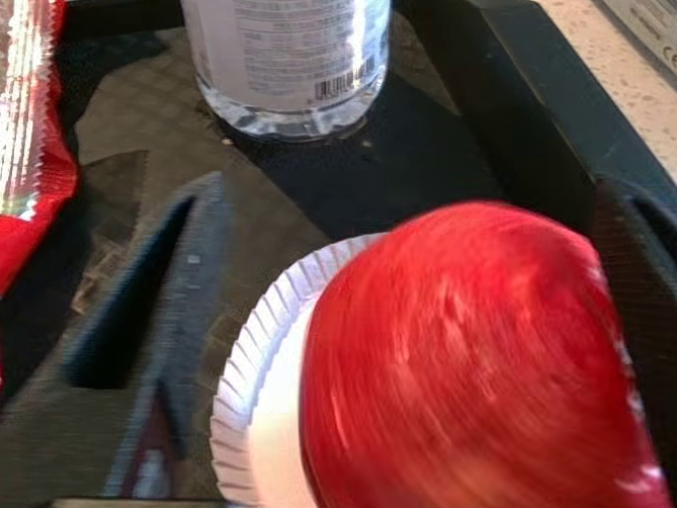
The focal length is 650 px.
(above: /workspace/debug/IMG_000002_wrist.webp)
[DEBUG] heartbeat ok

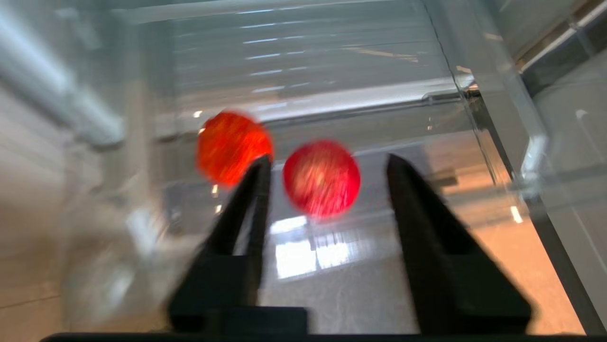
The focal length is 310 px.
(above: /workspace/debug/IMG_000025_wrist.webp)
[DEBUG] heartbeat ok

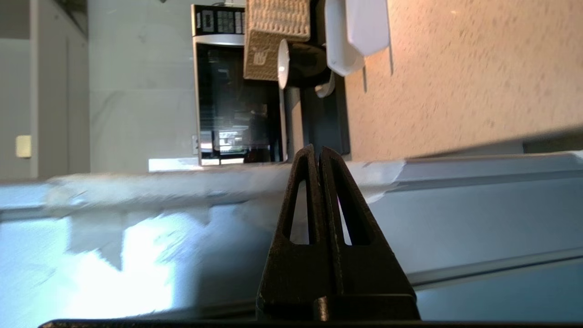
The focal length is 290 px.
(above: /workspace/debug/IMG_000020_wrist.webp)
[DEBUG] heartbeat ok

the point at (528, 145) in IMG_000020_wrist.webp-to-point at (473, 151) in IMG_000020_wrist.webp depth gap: 2 inches
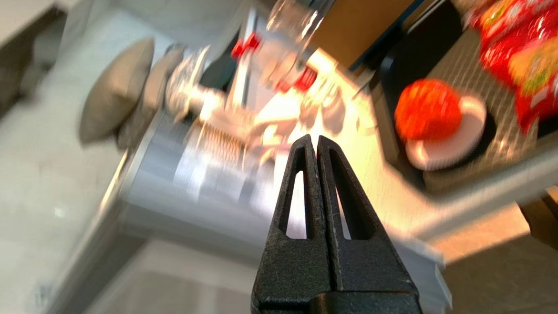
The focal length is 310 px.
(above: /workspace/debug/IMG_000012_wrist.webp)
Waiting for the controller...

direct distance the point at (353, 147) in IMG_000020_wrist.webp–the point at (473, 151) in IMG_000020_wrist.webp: 10 inches
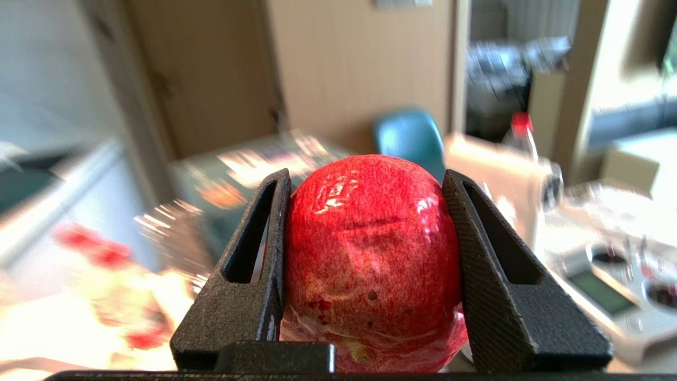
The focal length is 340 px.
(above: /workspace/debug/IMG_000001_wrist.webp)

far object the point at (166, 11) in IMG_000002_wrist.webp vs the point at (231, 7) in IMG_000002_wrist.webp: the point at (166, 11) in IMG_000002_wrist.webp
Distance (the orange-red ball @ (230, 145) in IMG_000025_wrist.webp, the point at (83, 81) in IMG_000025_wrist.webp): 6 inches
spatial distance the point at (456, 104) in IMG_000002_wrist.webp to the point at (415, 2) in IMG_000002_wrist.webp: 2 inches
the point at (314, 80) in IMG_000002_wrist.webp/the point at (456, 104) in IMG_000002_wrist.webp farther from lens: the point at (456, 104) in IMG_000002_wrist.webp
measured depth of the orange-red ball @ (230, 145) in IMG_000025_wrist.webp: 11 inches
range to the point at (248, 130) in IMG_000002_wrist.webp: 9 inches
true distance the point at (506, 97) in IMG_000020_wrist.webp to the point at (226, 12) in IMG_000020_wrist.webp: 37 inches
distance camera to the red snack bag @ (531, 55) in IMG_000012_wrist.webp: 12 inches
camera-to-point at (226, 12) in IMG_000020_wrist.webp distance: 38 inches
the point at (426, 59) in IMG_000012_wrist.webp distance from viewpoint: 18 inches
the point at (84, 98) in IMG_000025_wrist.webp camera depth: 12 inches
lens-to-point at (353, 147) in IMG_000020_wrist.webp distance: 21 inches
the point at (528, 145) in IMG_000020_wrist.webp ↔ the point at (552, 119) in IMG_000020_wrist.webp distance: 1 inch
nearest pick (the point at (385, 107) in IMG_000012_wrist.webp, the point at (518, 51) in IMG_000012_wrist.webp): the point at (518, 51) in IMG_000012_wrist.webp
